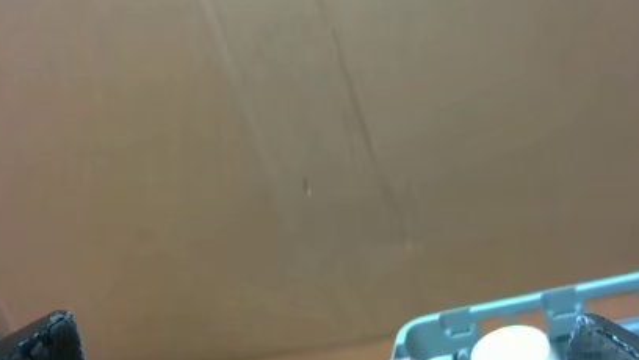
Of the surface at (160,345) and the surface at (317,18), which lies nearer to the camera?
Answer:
the surface at (317,18)
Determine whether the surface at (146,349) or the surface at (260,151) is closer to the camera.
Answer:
the surface at (260,151)
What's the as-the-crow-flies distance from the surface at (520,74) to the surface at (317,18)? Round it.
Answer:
approximately 25 cm
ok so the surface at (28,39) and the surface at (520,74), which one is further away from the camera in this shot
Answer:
the surface at (28,39)
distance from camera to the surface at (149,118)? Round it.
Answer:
approximately 73 cm
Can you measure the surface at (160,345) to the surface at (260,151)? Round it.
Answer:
approximately 39 cm
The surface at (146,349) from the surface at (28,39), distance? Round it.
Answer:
approximately 53 cm
